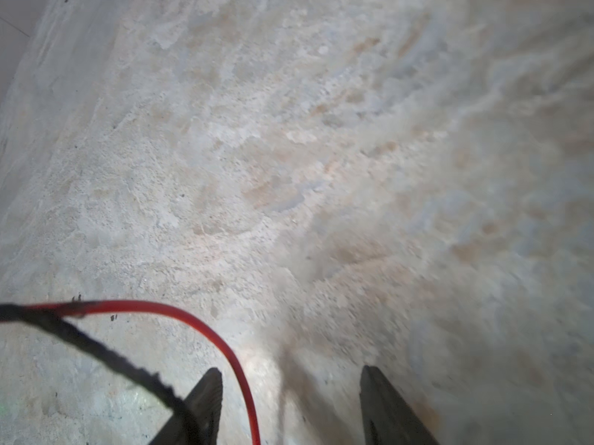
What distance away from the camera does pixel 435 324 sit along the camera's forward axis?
0.090 m

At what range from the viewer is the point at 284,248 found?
12.2 centimetres

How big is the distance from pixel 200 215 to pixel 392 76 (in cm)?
12.0

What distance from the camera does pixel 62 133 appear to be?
0.248 metres

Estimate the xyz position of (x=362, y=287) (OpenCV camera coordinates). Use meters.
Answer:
(0.027, 0.026, 0.103)

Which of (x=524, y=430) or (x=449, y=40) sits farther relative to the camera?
(x=449, y=40)

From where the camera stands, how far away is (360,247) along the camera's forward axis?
10.7 cm

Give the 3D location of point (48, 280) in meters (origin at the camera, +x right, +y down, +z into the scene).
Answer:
(-0.217, 0.047, 0.209)

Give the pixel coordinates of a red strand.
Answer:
(232, 358)

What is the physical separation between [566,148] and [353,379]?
10.5 centimetres

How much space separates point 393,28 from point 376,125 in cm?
4.4

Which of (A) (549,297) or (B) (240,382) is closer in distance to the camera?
(A) (549,297)

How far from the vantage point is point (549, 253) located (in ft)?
0.270

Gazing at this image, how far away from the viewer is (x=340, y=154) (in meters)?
0.120

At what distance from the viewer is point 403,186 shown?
0.345ft

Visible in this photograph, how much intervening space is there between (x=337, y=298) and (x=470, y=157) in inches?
2.84

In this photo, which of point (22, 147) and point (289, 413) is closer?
point (289, 413)

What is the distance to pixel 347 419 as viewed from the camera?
3.72 inches
